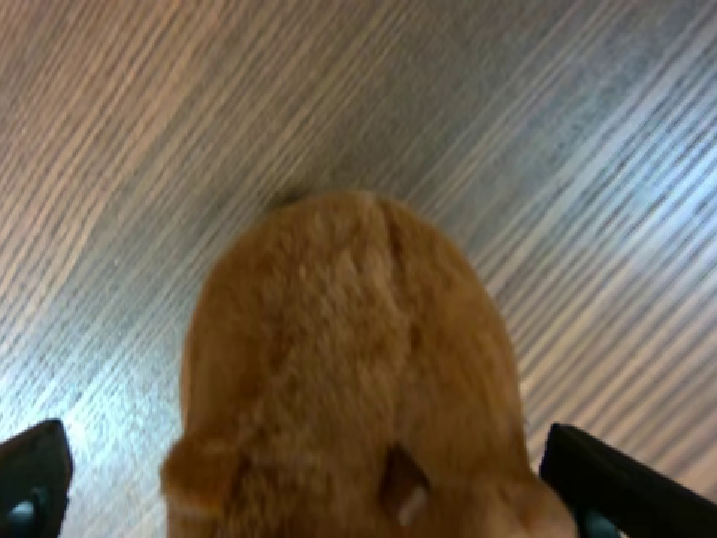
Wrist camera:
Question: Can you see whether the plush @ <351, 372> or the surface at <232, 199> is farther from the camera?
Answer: surface at <232, 199>

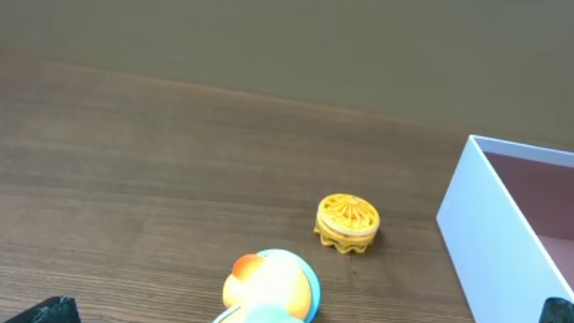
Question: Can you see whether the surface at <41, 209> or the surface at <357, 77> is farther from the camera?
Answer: surface at <357, 77>

